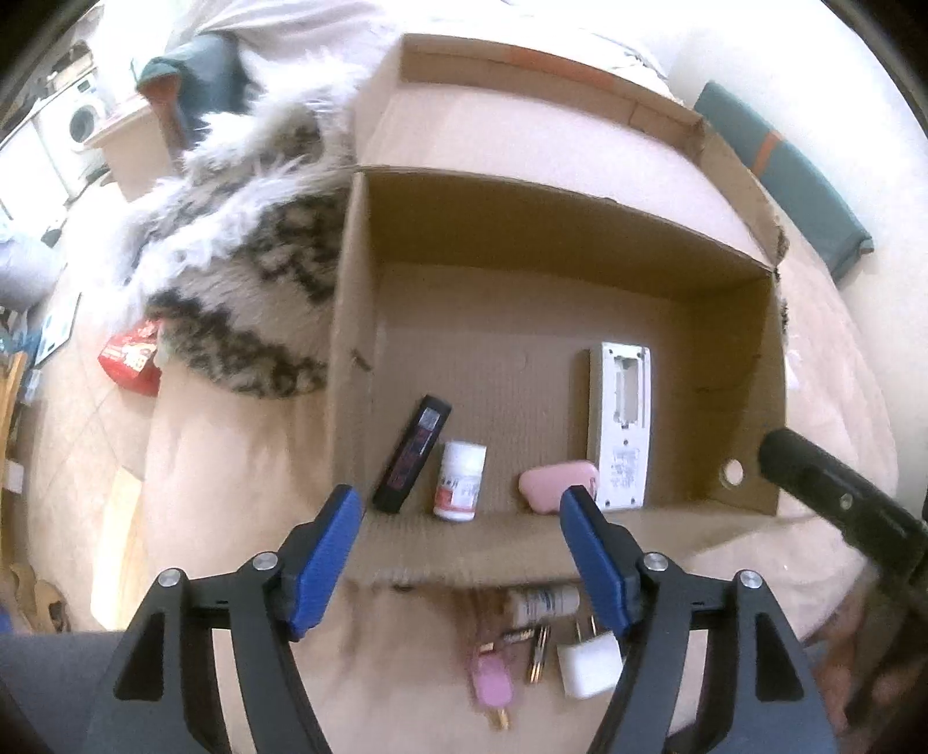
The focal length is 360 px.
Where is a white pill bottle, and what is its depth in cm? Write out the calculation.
Location: (460, 489)
Opposite edges: (451, 521), (467, 442)
Apparent size = sqrt((467 - 451)^2 + (521 - 442)^2) = 81 px
Physical size: about 4.9 cm
Depth = focal length * physical size / apparent size = 360 * 4.9 / 81 = 21.8 cm
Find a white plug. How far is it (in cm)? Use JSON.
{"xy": [589, 667], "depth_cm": 16.6}
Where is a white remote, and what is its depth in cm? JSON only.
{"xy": [619, 424], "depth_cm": 22.8}
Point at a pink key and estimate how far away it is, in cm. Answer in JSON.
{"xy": [490, 685], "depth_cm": 16.6}
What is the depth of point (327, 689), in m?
0.158
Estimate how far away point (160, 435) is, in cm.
20.6
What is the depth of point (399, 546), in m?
0.164
